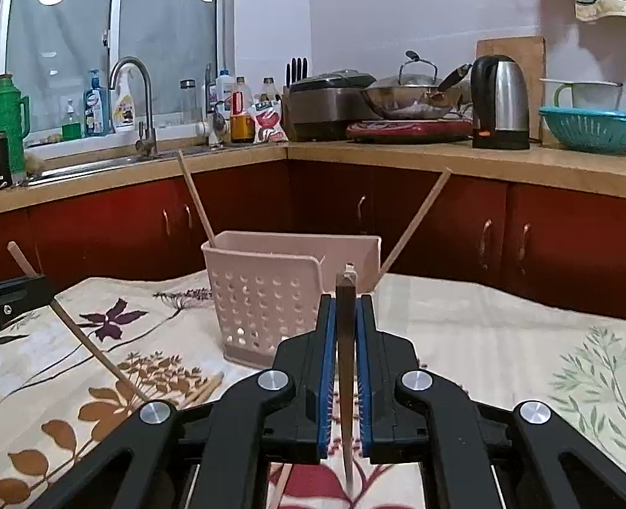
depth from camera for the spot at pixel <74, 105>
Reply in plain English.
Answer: That's 1.179 metres.
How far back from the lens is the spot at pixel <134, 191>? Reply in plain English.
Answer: Somewhere near 0.887 metres.
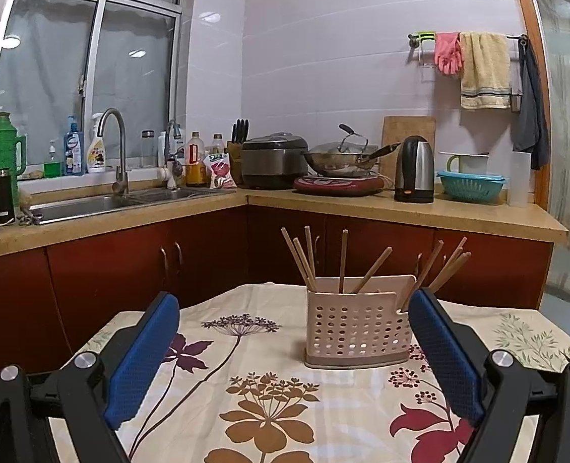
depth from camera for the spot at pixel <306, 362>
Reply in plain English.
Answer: That's 0.495 metres.
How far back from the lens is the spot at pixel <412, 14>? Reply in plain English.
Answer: Somewhere near 1.145 metres.
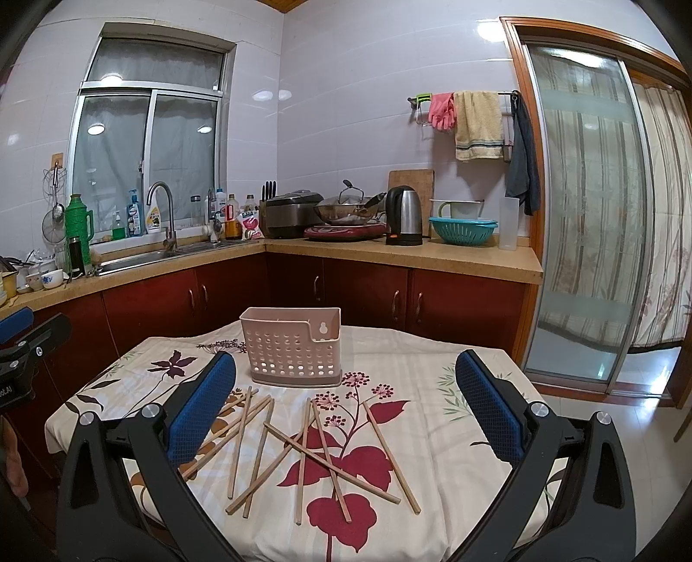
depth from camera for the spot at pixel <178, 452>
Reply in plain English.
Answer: That's 0.059 metres.
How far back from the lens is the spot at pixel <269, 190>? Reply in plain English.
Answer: Somewhere near 1.506 metres.
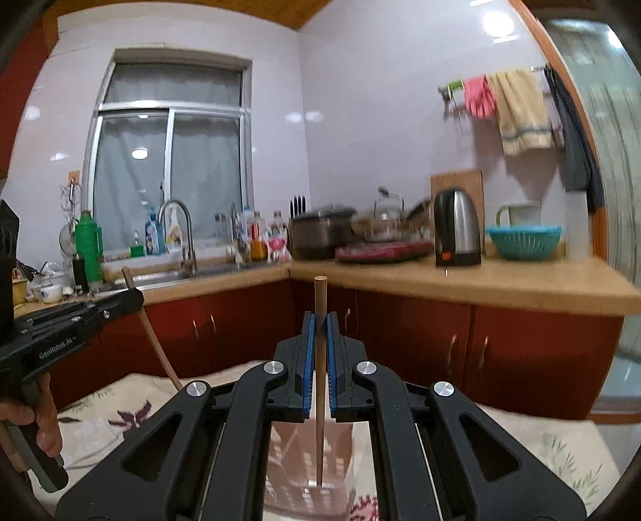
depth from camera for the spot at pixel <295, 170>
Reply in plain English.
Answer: That's 1.681 metres.
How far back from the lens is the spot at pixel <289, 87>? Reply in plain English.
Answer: Somewhere near 1.609 metres.
